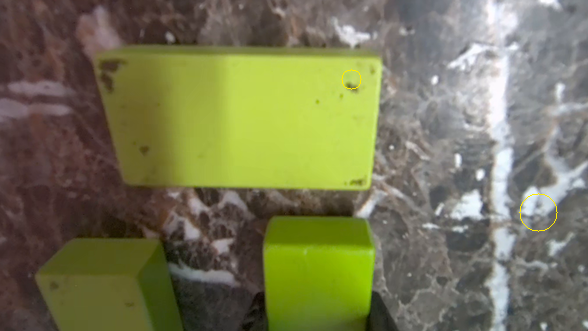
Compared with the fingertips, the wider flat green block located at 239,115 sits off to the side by 0.7 in left.
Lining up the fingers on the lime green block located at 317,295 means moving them 0.0 in left and 0.7 in up.
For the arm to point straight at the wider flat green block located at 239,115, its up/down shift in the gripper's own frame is 2.5 in up.
